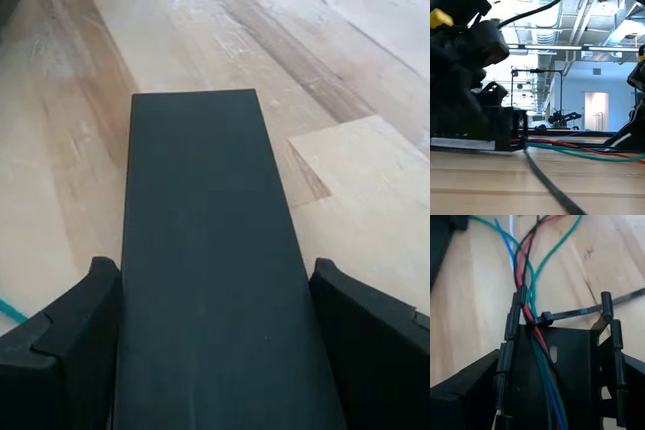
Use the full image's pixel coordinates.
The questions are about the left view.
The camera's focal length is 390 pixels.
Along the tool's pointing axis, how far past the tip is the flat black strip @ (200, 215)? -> Around 5mm.
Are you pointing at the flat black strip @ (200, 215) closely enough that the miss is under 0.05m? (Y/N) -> Y.
